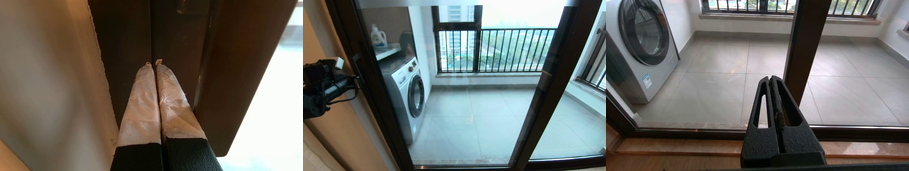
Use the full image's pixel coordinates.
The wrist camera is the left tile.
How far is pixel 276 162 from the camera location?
3.335 ft

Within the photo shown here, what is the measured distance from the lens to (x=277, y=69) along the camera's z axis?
1.42 meters

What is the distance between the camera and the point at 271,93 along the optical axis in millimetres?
1289

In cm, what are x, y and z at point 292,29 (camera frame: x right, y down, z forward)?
(97.2, -38.8, 151.4)

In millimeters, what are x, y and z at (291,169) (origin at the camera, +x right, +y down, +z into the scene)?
(630, 376, 996)

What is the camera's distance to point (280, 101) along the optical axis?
1251 mm

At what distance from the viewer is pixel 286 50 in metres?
1.52

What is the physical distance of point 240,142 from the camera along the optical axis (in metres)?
1.08

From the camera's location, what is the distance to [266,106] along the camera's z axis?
1.23 meters

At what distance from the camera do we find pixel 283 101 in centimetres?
124.7

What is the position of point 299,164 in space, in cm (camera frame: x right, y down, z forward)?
(67.3, 36.1, 100.7)

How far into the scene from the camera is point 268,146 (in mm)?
1069
